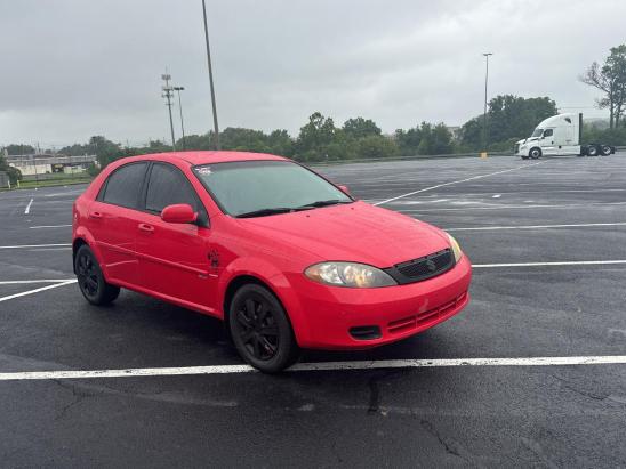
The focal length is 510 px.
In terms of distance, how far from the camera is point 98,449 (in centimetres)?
298

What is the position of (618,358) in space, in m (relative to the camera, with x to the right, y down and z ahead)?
(2.27, 0.93, 3.72)

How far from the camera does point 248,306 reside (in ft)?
12.4

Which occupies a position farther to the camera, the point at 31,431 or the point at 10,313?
the point at 10,313

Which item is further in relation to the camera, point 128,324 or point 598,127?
point 598,127

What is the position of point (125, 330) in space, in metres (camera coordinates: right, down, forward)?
(-1.79, 0.92, 4.92)

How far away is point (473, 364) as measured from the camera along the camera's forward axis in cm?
377

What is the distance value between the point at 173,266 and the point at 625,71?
80.0m

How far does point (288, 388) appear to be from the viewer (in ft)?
11.7

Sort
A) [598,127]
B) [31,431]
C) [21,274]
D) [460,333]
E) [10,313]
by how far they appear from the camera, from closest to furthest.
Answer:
1. [31,431]
2. [460,333]
3. [10,313]
4. [21,274]
5. [598,127]

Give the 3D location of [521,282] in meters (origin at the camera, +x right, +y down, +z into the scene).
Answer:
(2.41, 0.55, 5.80)

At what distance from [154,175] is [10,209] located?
1842 cm

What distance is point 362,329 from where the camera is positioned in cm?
338

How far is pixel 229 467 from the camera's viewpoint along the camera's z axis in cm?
273

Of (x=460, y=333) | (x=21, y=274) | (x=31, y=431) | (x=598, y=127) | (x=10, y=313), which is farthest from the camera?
(x=598, y=127)

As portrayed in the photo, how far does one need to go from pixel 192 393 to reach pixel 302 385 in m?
0.77

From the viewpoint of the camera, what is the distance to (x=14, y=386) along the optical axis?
12.7 ft

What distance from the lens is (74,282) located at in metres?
6.85

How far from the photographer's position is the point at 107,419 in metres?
3.31

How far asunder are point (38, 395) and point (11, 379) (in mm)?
468

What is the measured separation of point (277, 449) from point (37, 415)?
1697mm

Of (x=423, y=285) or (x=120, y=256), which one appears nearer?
(x=423, y=285)

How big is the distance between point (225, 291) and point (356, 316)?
113 centimetres
